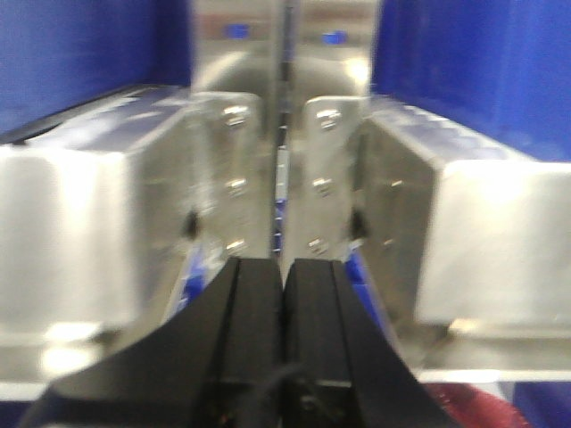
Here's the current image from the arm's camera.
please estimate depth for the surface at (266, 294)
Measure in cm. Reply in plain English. The estimated depth of the surface at (266, 294) from the camera is 9 cm.
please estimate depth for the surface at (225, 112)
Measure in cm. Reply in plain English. The estimated depth of the surface at (225, 112) from the camera is 26 cm.
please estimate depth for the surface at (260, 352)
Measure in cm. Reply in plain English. The estimated depth of the surface at (260, 352) from the camera is 7 cm.
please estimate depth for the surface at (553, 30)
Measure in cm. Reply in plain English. The estimated depth of the surface at (553, 30) from the camera is 26 cm.
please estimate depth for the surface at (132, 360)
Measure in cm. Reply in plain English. The estimated depth of the surface at (132, 360) from the camera is 6 cm.
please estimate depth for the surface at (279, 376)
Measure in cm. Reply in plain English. The estimated depth of the surface at (279, 376) from the camera is 7 cm.
